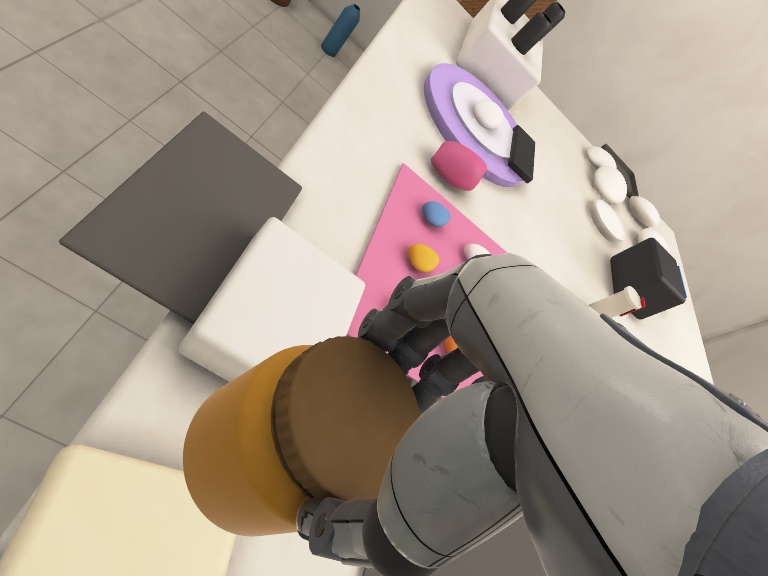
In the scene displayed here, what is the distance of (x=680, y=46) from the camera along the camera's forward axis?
7.147 ft

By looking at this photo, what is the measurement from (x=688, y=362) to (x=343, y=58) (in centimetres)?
208.6

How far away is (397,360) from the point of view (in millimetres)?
208

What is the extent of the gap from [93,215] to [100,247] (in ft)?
0.133

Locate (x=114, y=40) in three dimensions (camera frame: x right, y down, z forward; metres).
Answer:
(-0.919, -0.844, 1.570)

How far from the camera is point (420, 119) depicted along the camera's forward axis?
3.559 ft

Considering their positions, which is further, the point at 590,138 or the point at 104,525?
the point at 590,138

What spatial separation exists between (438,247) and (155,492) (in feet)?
2.067

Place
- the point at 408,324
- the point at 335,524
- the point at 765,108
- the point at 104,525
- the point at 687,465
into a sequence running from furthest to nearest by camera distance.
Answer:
the point at 765,108 → the point at 104,525 → the point at 408,324 → the point at 335,524 → the point at 687,465

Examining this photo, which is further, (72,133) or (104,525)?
(72,133)

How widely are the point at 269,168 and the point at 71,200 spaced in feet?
2.856

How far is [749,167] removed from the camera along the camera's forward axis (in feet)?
8.169

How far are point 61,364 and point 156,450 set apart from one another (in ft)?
2.657

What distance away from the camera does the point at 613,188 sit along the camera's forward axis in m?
1.612

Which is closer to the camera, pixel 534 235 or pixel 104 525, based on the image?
pixel 104 525

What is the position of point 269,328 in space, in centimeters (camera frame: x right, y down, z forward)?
(-12.9, 4.6, 51.9)

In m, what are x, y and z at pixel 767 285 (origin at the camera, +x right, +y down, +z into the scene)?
(2.483, -0.016, 2.982)

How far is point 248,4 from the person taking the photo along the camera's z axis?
2113 mm

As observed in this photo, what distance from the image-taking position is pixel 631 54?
2.252m

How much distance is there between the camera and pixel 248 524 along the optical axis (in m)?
0.189

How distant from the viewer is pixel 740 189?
258.6cm

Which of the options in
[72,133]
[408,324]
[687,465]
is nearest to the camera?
[687,465]
